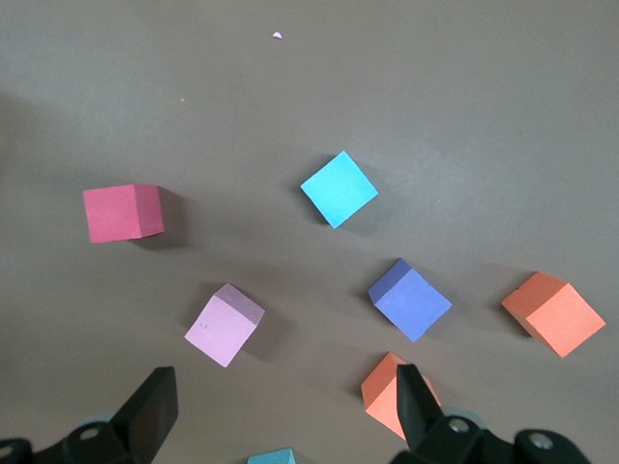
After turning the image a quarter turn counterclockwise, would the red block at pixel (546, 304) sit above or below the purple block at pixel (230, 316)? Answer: above
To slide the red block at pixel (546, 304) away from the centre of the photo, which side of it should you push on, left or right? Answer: left
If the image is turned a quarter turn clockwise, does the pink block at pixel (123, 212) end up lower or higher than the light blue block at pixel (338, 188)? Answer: higher
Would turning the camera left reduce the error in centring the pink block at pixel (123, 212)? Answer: yes
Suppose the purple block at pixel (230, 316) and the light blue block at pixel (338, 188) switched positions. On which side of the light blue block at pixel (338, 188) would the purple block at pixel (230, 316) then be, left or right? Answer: right
